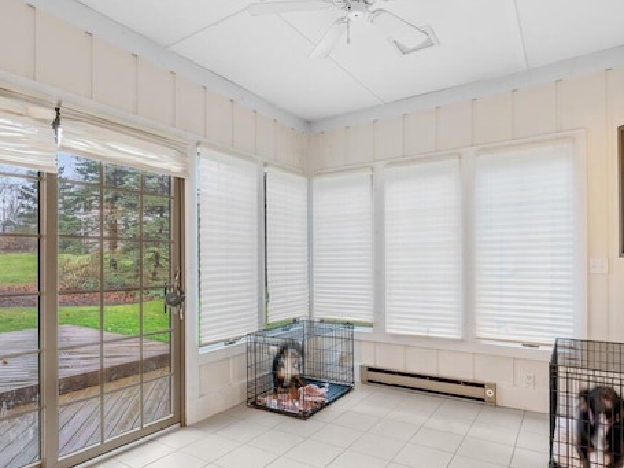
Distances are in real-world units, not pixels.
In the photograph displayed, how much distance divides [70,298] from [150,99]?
4.82 ft

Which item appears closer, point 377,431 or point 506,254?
point 377,431

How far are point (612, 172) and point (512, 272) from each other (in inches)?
40.6

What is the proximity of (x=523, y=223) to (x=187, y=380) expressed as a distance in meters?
3.01

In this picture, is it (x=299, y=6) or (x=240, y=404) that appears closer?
(x=299, y=6)

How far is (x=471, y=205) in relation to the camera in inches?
148

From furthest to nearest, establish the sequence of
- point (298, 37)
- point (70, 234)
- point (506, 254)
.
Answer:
point (506, 254) > point (298, 37) > point (70, 234)

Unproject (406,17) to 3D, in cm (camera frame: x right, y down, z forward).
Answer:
(61, -141, 274)

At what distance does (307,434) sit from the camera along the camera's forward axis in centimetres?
298

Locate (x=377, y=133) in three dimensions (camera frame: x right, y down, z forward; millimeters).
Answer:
(667, -1020, 4270)

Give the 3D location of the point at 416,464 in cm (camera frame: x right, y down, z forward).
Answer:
(64, 143, 255)

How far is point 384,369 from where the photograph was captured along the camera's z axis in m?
4.10

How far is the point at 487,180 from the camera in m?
3.69

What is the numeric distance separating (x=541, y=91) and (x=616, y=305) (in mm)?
1781

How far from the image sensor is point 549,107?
3462mm

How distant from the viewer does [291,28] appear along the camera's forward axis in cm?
280

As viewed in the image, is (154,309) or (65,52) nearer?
(65,52)

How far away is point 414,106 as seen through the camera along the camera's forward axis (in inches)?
159

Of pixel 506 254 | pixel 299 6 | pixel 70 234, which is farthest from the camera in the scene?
pixel 506 254

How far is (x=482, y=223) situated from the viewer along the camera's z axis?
146 inches

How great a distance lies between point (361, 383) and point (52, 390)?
282 cm

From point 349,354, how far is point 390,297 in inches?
29.4

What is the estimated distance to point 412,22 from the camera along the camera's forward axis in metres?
2.80
